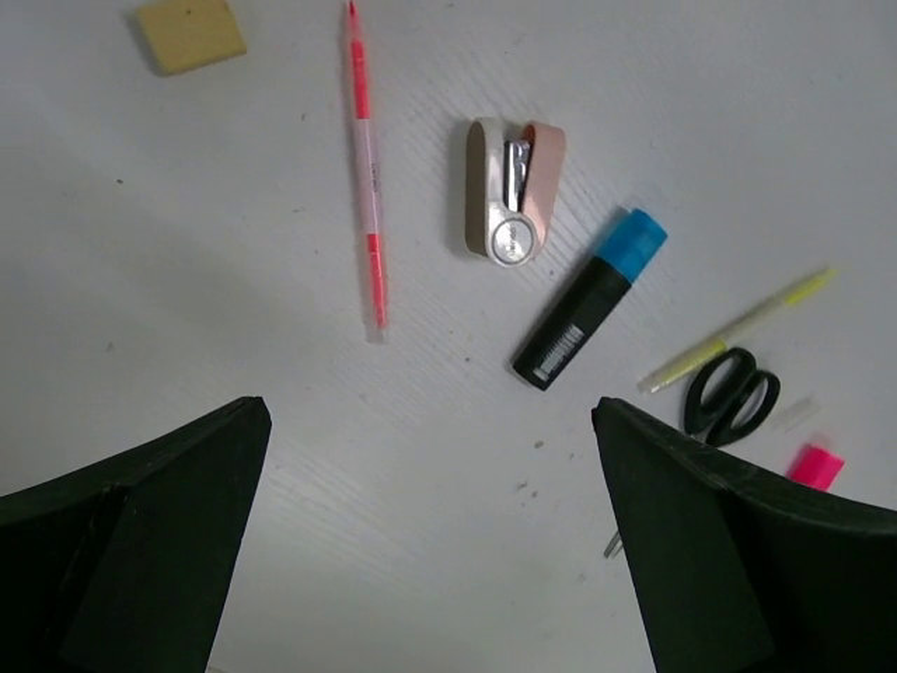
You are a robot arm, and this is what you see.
Operator: To stack the black-handled scissors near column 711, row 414 on top of the tan eraser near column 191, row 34, which way across the picture must the black-handled scissors be moved, right or left?
Robot: Left.
Operator: Of the gripper's left or right sides in the wrist camera view, which one lacks the tan eraser?
Robot: Right.
Operator: Does the black-handled scissors fall inside the right half of the frame?
Robot: Yes.
Operator: Compared with the tan eraser, does the black-handled scissors have more room between it and the photo's bottom edge?
Robot: No.
Operator: If they were matching objects, which would take up more pixels in this wrist-camera shot, the tan eraser or the black-handled scissors?
Robot: The tan eraser.
